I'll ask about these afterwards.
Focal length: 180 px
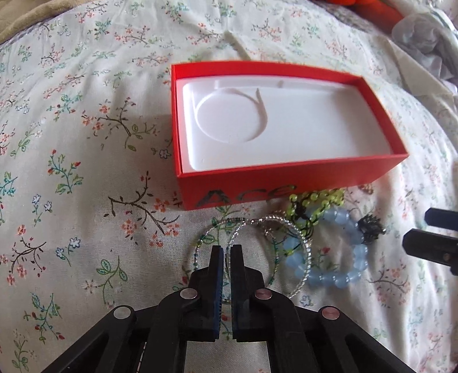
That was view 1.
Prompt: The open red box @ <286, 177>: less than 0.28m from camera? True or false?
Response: true

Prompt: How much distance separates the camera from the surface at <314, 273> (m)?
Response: 0.140m

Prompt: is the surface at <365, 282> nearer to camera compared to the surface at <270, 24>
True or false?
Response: true

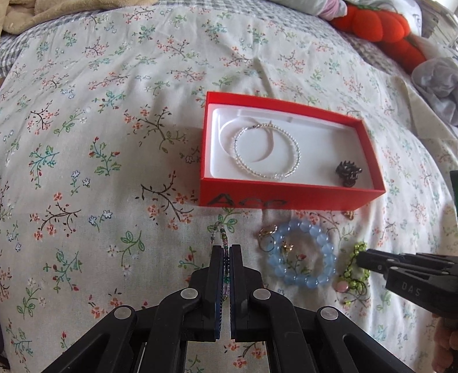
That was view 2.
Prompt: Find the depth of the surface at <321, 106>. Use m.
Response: 0.287m

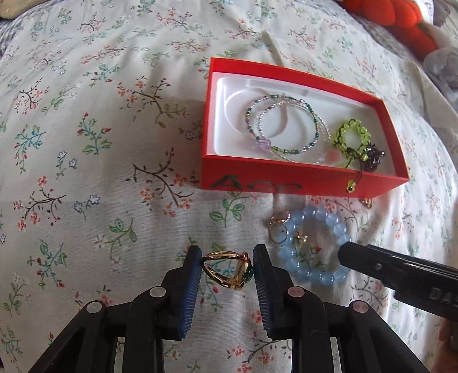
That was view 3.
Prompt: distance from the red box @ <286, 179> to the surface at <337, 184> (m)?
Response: 0.047m

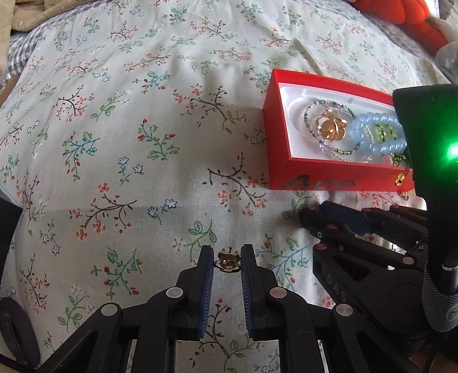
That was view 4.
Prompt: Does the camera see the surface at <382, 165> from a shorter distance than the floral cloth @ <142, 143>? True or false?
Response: true

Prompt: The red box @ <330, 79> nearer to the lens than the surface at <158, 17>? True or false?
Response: true

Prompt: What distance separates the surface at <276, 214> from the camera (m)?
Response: 0.172m

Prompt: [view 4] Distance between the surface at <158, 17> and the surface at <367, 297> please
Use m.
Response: 0.450m

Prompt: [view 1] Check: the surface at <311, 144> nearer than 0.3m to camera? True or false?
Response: true

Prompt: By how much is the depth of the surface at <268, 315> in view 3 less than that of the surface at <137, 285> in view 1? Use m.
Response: 0.050m

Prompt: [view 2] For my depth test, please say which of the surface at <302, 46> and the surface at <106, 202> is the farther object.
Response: the surface at <302, 46>

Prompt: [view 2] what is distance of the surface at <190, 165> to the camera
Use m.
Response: 0.208m

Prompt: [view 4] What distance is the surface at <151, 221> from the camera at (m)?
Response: 0.155m

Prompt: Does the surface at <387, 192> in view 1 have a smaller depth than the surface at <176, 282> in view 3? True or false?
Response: false

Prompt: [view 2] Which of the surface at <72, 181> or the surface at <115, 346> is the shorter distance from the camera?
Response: the surface at <115, 346>

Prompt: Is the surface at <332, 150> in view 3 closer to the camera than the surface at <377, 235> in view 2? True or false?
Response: true

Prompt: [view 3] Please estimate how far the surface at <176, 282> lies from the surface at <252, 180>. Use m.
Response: 0.090m

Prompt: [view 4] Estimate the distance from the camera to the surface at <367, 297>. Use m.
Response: 0.064m

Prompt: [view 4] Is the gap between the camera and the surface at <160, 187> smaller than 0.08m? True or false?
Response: false

